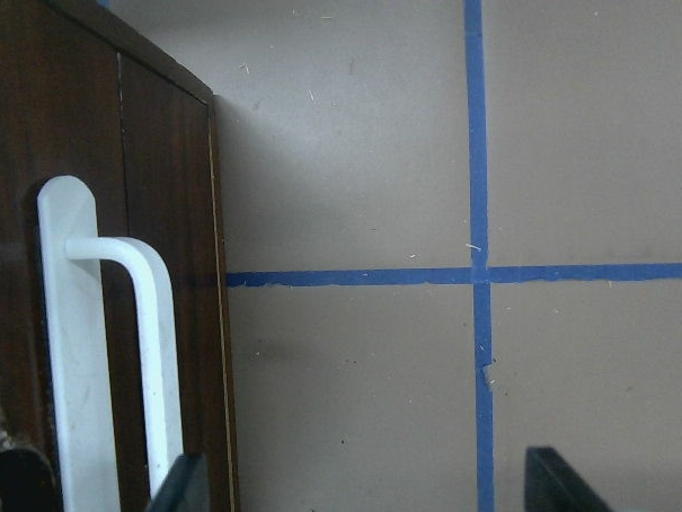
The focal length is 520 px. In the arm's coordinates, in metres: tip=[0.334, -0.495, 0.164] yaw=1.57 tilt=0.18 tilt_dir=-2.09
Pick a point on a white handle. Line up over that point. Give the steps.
White handle: pixel (71, 245)
Going straight down, the gripper lands at: (387, 360)
Offset right in the image ≈ -0.094 m
Offset up in the image ≈ 0.068 m
Image right, in the arm's axes = (cos(yaw), sin(yaw)) = (cos(1.57), sin(1.57)) = (0.001, 1.000)
Image up, in the arm's axes = (-sin(yaw), cos(yaw)) = (-1.000, 0.001)
Move = offset right × image right + offset up × image up = -0.094 × (0.001, 1.000) + 0.068 × (-1.000, 0.001) = (-0.068, -0.094) m
New position = tip + move = (0.334, -0.495) + (-0.068, -0.094) = (0.266, -0.589) m
Distance to move = √((-0.068)² + (-0.094)²) = 0.116 m
Lined up to begin with (within 0.02 m)? 0.116 ≥ 0.02, so no
